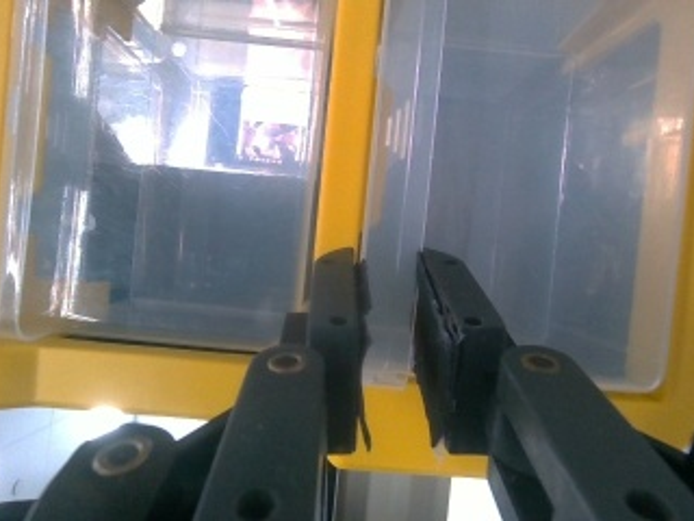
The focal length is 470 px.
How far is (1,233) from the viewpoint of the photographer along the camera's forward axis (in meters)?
0.119

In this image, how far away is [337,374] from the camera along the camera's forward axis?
7.7 cm

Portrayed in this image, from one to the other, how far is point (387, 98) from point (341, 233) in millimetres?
31

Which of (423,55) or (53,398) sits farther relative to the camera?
(53,398)

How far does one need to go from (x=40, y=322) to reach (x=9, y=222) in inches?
1.08

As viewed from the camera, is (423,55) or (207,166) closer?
(423,55)

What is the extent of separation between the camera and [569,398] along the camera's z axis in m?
0.065

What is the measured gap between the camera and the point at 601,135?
4.80 inches

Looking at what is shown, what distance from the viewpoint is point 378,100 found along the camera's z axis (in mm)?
103

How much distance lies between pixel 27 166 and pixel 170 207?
0.038 m

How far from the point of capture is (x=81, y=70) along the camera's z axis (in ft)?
0.398

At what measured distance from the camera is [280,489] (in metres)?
0.050

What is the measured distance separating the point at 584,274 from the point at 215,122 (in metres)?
0.106

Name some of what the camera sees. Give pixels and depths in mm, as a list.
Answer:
- drawer (530,196): 122 mm

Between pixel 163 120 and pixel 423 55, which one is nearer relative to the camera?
pixel 423 55

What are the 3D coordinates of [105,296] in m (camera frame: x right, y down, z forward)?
(-0.063, 0.009, 0.121)

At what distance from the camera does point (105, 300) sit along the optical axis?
0.121 meters

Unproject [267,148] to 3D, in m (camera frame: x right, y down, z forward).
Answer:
(-0.022, -0.031, 0.132)
